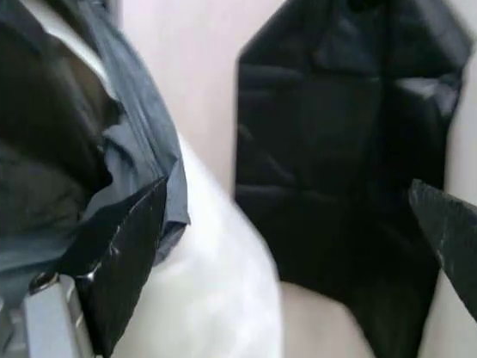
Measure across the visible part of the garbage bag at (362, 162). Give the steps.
Physical span ≈ 24.1 cm
Opposite edges: (237, 144), (443, 175)
Apparent span = √((443 − 237)² + (175 − 144)²) = 208 px
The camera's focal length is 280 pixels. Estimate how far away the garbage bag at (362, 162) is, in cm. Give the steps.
Depth = focal length × physical span ÷ apparent span = 280 × 24.1 ÷ 208 = 32.4 cm
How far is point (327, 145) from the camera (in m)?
0.36
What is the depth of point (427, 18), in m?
0.25
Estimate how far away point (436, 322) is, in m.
0.33
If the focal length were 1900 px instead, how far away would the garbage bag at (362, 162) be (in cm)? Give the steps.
Depth = focal length × physical span ÷ apparent span = 1900 × 24.1 ÷ 208 = 220.1 cm
